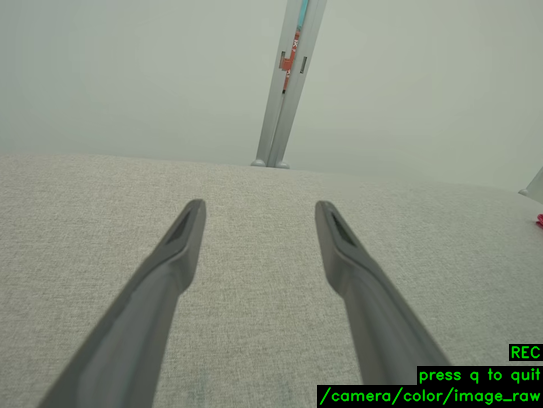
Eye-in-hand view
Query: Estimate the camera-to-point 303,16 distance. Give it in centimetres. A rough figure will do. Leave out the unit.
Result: 56
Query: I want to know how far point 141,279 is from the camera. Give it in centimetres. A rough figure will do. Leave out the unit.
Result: 7
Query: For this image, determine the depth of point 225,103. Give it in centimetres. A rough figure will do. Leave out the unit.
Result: 62
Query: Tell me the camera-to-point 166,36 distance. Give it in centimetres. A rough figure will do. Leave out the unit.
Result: 52
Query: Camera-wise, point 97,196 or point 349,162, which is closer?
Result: point 97,196
